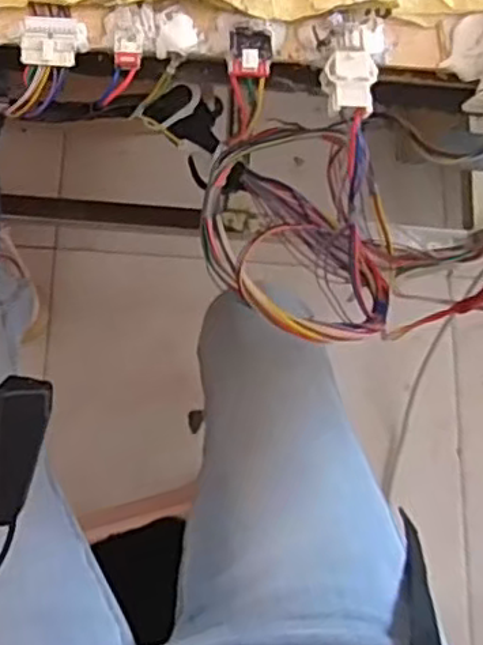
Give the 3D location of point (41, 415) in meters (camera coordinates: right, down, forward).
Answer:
(-0.106, 0.047, 0.411)

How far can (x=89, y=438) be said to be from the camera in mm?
1166

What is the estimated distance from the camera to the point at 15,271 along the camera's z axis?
1029mm

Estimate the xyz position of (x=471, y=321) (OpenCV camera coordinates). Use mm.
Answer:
(334, -12, 1218)

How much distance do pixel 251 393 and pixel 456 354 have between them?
1.876ft

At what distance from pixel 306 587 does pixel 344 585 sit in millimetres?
27

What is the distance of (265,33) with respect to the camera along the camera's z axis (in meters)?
0.37

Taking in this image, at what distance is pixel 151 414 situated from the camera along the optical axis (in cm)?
118.8

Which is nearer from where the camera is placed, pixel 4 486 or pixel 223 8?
pixel 223 8

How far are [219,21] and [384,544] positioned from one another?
1.411 feet

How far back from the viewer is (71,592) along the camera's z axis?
1.915ft

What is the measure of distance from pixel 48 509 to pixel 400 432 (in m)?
0.72

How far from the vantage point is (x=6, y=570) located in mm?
554

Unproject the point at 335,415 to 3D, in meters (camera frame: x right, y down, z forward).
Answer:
(0.078, 0.075, 0.720)

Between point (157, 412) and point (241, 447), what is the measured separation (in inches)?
19.38

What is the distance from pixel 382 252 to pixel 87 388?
669 mm

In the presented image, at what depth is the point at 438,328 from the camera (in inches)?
47.19

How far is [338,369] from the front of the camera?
3.956ft

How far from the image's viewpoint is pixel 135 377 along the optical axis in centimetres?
118.1
